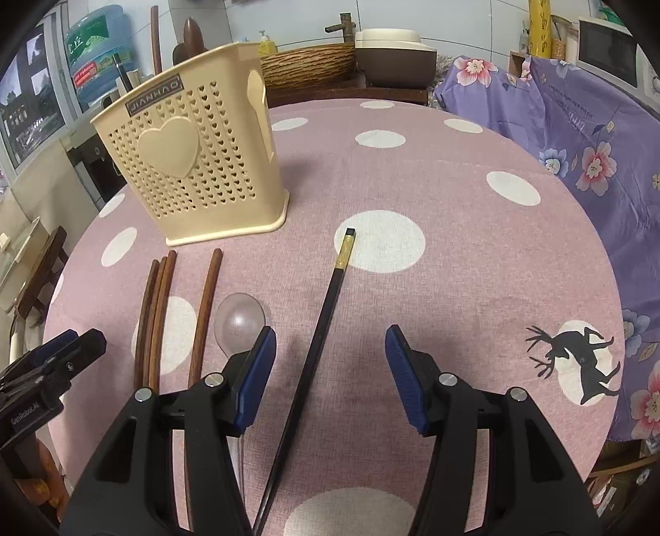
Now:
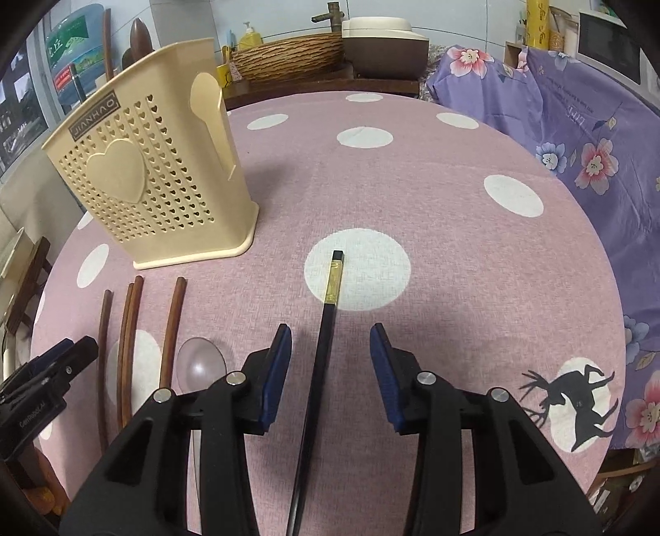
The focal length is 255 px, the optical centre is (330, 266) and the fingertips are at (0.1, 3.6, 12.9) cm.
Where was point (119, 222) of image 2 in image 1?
[160, 198]
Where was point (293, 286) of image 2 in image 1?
[325, 254]
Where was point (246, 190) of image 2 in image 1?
[279, 177]
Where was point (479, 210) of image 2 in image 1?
[482, 199]
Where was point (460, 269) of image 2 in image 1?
[467, 243]
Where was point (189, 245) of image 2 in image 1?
[226, 221]
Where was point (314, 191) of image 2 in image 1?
[339, 182]
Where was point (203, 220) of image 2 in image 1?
[245, 196]
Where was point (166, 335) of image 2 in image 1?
[202, 299]
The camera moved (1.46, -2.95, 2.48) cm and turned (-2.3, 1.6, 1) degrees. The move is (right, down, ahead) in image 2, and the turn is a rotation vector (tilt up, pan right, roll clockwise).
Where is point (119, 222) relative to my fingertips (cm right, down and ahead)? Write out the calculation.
Same point in image 1: (160, 198)
Lens distortion: too large to triangulate
Depth by eye: about 14.8 cm
Right of the camera: about -16.9 cm
Down from the camera: about -3.5 cm
Offset = (right, down, depth) - fingertips = (-16.9, -3.5, 14.8) - (0.1, 3.6, 12.9) = (-17.0, -7.1, 1.9) cm
Is that point where the fingertips would close? no
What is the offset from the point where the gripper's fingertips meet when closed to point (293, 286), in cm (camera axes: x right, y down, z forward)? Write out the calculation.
Same point in image 1: (325, 254)
Lens distortion: small
With the camera's turn undone = (325, 254) rotated by (2.3, -1.6, -1) degrees = (318, 244)
Shift in y = 244 - 286 = -42 px
Pixels from centre = 244 - 266 = -22 px
Depth = (focal length * move down - pixels from centre * move ahead) / shift = (255 * (-2.95) - (-22) * 2.48) / (-42) = (-752.25 - (-54.56)) / (-42) = -697.69 / (-42) = 16.6 cm
Right of the camera = (x - centre x) * depth / focal length = (293 - 330) * 16.6 / 255 = -2.4 cm
Down from the camera = (y - centre y) * depth / focal length = (286 - 266) * 16.6 / 255 = 1.3 cm
Offset = (right, down, depth) - fingertips = (-2.4, 1.3, 16.6) - (0.1, 3.6, 12.9) = (-2.5, -2.3, 3.7) cm
Is that point where the fingertips would close? no
